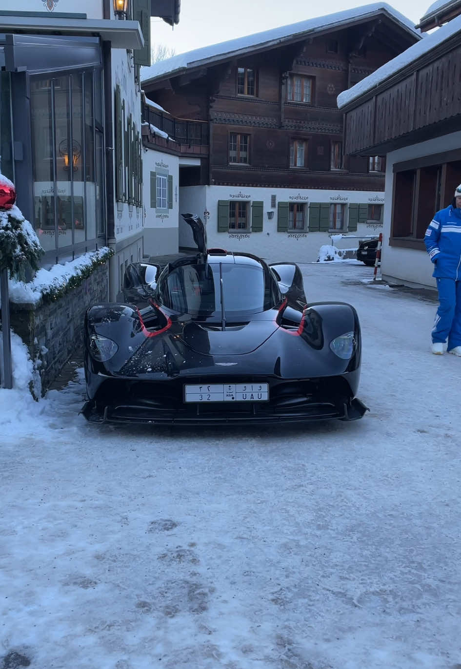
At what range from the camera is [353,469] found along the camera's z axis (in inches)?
143

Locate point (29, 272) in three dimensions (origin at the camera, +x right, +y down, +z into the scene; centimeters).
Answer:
(-154, -48, 497)

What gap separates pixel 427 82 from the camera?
11.0 metres

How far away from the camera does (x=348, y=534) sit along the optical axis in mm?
2873

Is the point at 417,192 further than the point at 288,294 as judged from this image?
Yes

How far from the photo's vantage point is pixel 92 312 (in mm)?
4536

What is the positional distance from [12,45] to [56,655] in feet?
14.2

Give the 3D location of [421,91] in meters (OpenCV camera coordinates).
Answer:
(3.33, -4.22, 11.22)

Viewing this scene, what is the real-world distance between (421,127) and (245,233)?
1825cm

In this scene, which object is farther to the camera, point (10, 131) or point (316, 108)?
point (316, 108)

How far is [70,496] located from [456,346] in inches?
189

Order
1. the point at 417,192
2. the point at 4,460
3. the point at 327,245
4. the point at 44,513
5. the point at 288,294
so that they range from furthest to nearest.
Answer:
the point at 327,245
the point at 417,192
the point at 288,294
the point at 4,460
the point at 44,513

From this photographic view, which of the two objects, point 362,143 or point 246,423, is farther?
point 362,143

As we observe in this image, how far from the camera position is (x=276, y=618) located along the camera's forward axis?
2239 millimetres

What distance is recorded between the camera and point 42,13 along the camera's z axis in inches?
316

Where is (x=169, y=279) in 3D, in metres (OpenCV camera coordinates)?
(-0.50, -0.45, 5.26)

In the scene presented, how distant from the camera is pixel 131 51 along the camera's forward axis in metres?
14.4

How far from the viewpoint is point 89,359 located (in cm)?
413

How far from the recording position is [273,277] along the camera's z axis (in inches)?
212

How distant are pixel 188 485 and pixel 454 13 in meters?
16.1

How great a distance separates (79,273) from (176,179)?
21.6m

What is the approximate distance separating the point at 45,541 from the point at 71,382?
273 centimetres

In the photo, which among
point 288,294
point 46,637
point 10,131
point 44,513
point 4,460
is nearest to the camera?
point 46,637
